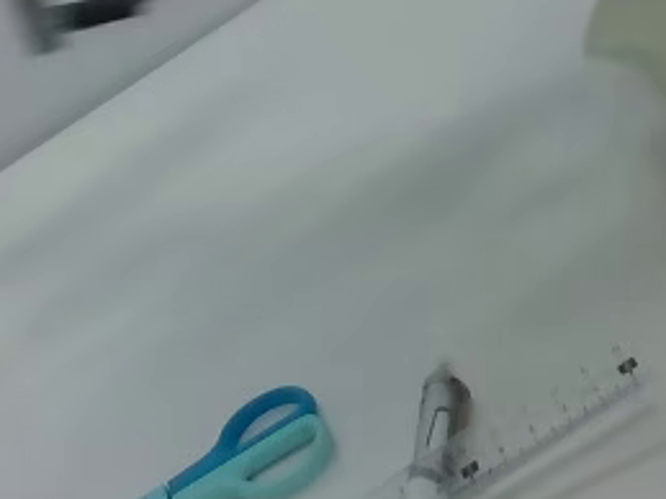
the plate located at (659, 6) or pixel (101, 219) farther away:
pixel (101, 219)
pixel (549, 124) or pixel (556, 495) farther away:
pixel (549, 124)
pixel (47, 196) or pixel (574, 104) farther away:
pixel (47, 196)
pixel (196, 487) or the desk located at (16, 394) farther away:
desk located at (16, 394)
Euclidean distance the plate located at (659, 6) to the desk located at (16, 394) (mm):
291
